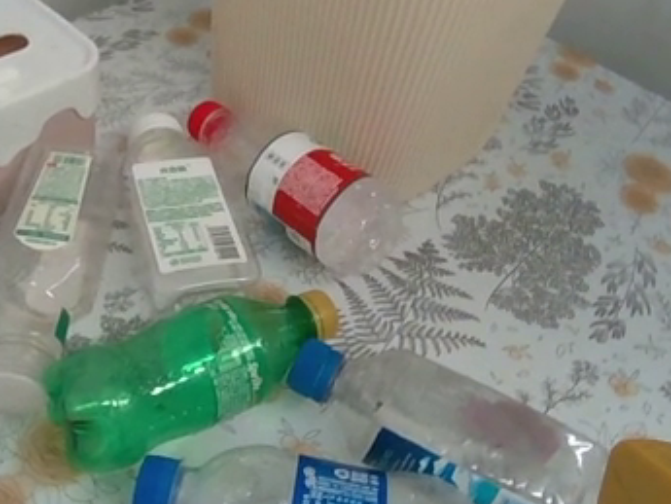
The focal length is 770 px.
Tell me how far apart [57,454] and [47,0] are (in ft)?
1.523

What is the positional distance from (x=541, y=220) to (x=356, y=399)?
0.257 metres

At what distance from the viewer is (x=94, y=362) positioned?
36.8 cm

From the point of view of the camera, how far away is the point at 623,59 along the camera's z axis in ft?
2.939

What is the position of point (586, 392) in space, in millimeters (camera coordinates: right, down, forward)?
(150, 84, 490)

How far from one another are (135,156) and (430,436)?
26.2cm

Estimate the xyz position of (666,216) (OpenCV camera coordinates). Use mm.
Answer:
(253, -28, 622)

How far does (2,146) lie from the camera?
44.1 cm

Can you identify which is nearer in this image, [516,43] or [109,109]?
[516,43]

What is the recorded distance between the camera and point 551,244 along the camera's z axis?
1.881ft

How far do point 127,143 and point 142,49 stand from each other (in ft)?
0.411

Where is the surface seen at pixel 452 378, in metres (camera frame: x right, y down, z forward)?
(0.058, 0.064, 0.405)

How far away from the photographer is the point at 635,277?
1.867 feet

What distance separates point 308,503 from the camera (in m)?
0.342

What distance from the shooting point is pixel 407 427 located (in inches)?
15.14

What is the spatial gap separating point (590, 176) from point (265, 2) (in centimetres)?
30.7

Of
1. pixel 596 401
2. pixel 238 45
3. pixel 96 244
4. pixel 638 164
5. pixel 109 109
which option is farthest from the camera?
pixel 638 164

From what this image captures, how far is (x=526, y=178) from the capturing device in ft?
2.040

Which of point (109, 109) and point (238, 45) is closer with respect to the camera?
point (238, 45)

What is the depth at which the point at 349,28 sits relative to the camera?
462mm

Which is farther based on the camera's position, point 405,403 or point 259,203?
point 259,203

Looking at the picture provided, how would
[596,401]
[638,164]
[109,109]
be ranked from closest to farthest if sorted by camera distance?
[596,401], [109,109], [638,164]

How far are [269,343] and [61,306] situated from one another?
4.48 inches
